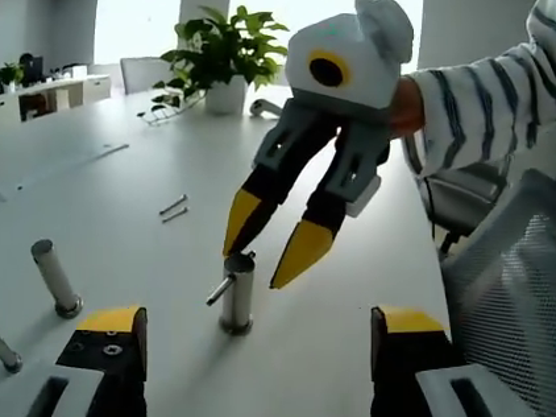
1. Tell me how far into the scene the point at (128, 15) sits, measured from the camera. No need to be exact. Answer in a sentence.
It's 262cm away.
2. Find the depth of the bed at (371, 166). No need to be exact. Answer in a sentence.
I don't see a bed.
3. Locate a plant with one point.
(228, 52)
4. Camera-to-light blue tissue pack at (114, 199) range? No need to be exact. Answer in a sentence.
I don't see any light blue tissue pack in this image.
